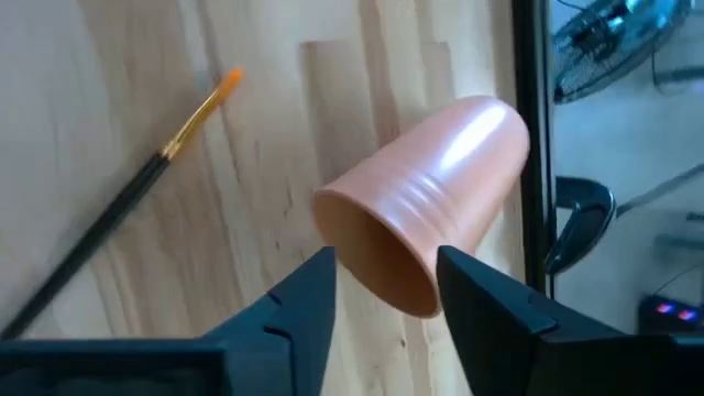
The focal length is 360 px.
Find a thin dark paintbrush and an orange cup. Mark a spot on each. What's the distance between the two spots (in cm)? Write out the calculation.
Thin dark paintbrush: at (125, 201), depth ≈ 15.9 cm
Orange cup: at (414, 202), depth ≈ 14.5 cm
Difference in the image plane ≈ 12.7 cm
Depth difference = 15.9 − 14.5 = 1.4 cm
Distance = √(difference in the image plane² + depth difference²) = √(12.7² + 1.4²) = 12.8 cm
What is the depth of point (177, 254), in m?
0.175
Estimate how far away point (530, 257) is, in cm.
32.3
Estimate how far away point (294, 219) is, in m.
0.205
